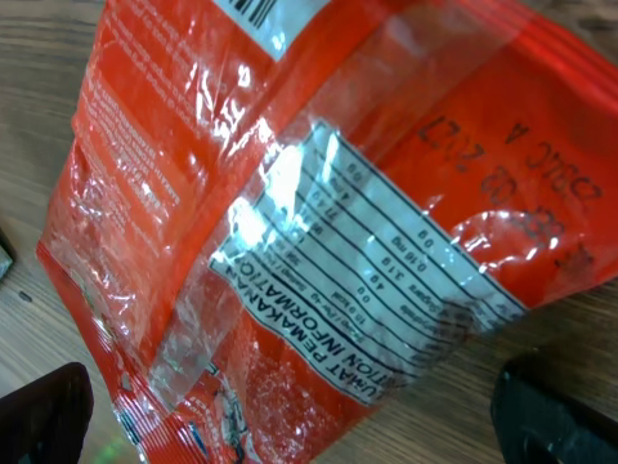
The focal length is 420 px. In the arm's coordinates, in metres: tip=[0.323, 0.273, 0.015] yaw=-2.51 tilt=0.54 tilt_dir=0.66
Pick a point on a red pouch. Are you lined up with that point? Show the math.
Red pouch: pixel (368, 172)
Spot straight below the gripper: (291, 384)
Offset right in the image ≈ 0.017 m
Offset up in the image ≈ 0.056 m
Image right, in the arm's axes = (cos(yaw), sin(yaw)) = (cos(-2.51), sin(-2.51)) = (-0.807, -0.590)
Image up, in the arm's axes = (-sin(yaw), cos(yaw)) = (0.590, -0.807)
Move = offset right * image right + offset up * image up = 0.017 * (-0.807, -0.590) + 0.056 * (0.590, -0.807) = (0.019, -0.055) m
Target = tip + move = (0.323, 0.273) + (0.019, -0.055) = (0.342, 0.218) m
Distance to move = sqrt(0.019^2 + (-0.055)^2) = 0.058 m
Lined up (within 0.02 m)? 0.058 >= 0.02, so no
